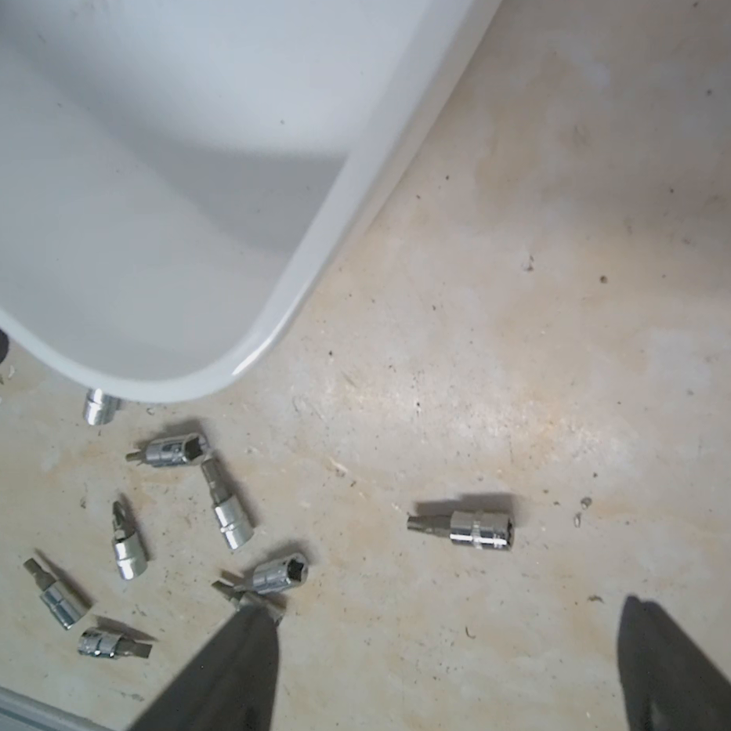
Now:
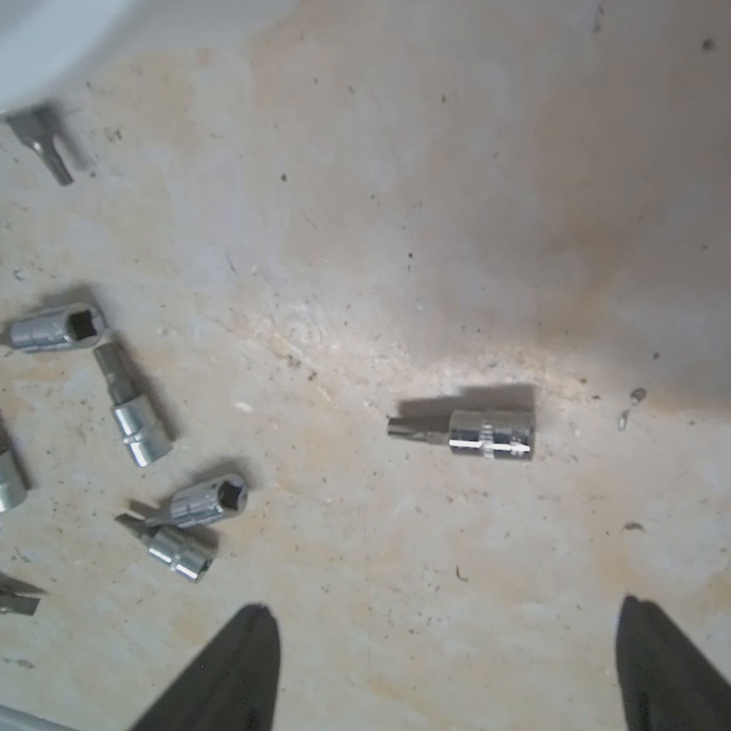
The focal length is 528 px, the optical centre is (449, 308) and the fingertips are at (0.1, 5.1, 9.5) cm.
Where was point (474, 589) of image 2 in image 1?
[480, 645]
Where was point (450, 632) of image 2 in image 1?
[465, 679]
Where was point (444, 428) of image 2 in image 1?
[447, 526]
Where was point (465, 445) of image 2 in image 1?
[461, 538]
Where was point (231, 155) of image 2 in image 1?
[295, 338]
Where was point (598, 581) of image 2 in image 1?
[574, 641]
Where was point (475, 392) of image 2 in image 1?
[470, 498]
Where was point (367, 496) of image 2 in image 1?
[395, 571]
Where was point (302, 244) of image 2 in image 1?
[344, 395]
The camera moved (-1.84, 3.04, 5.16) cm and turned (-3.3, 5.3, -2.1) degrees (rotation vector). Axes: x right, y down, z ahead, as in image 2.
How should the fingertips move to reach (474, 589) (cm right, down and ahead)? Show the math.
Same point in image 1: (480, 645)
Lens distortion: small
Without the rotation = (480, 645) rotated by (3.3, -5.3, 2.1) degrees = (419, 604)
Shift in x = 419 - 474 = -55 px
Pixels from centre = 419 - 449 = -30 px
Depth = (focal length * move right - pixels from centre * move ahead) / shift = (528 * (-1.84) - (-30) * 5.16) / (-55) = (-971.52 - (-154.8)) / (-55) = -816.72 / (-55) = 14.8 cm
Right of the camera ~ 0.7 cm
Down from the camera ~ 7.4 cm
Offset = (right, down, depth) - fingertips = (0.7, 7.4, 14.8) - (0.1, 5.1, 9.5) = (0.6, 2.3, 5.3) cm
Would closing now pinch that exact spot? no
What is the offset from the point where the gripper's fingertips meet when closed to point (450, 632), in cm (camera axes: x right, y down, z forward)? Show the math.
Same point in image 1: (465, 679)
Lens distortion: small
Without the rotation = (465, 679) rotated by (3.3, -5.3, 2.1) degrees = (404, 636)
Shift in x = 404 - 450 = -46 px
Pixels from centre = 404 - 449 = -45 px
Depth = (focal length * move right - pixels from centre * move ahead) / shift = (528 * (-1.84) - (-45) * 5.16) / (-46) = (-971.52 - (-232.2)) / (-46) = -739.32 / (-46) = 16.1 cm
Right of the camera ~ 0.0 cm
Down from the camera ~ 9.2 cm
Offset = (right, down, depth) - fingertips = (0.0, 9.2, 16.1) - (0.1, 5.1, 9.5) = (-0.1, 4.1, 6.6) cm
Would closing now pinch that exact spot? no
